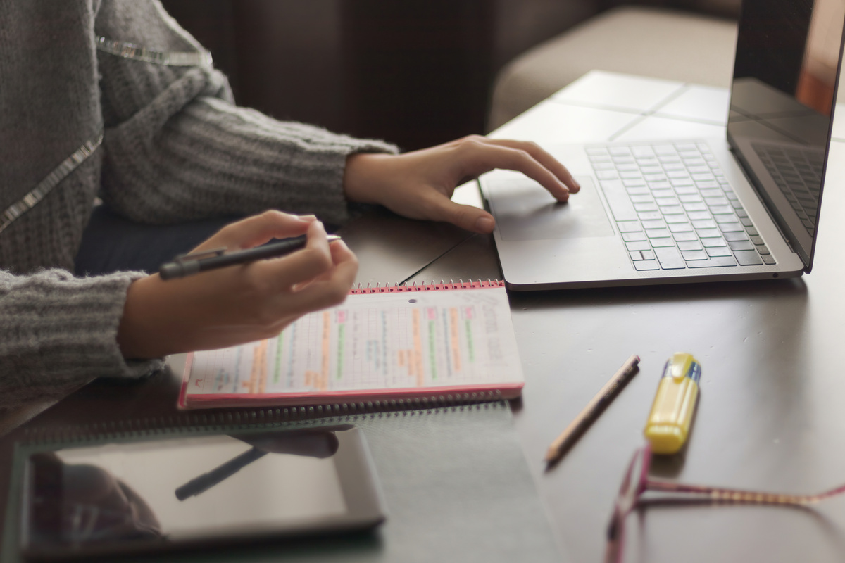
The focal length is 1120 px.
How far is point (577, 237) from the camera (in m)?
0.804
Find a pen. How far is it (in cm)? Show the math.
Location: (232, 257)
Edge pixels: (159, 271), (338, 236)
Size in the image = √((338 − 159)² + (271 − 236)²) = 182 px
Real size ≈ 10.3 cm
Distance = focal length × real size ÷ size in the image = 1120 × 10.3 ÷ 182 = 63.4 cm
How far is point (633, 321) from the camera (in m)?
0.719
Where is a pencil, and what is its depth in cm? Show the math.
Location: (592, 409)
Edge pixels: (546, 462), (639, 356)
Size in the image = √((639 − 546)² + (462 − 356)²) = 141 px
Real size ≈ 8.0 cm
Distance = focal length × real size ÷ size in the image = 1120 × 8.0 ÷ 141 = 63.5 cm
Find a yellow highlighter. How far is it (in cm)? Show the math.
Location: (673, 405)
Edge pixels: (660, 452), (687, 354)
Size in the image = √((687 − 660)² + (452 − 354)²) = 102 px
Real size ≈ 5.8 cm
Distance = focal length × real size ÷ size in the image = 1120 × 5.8 ÷ 102 = 63.7 cm
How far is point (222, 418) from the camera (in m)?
0.639
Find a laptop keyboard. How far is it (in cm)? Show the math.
Location: (676, 207)
Edge pixels: (586, 148), (774, 262)
Size in the image = √((774 − 586)² + (262 − 148)²) = 220 px
Real size ≈ 16.4 cm
Distance = focal length × real size ÷ size in the image = 1120 × 16.4 ÷ 220 = 83.5 cm
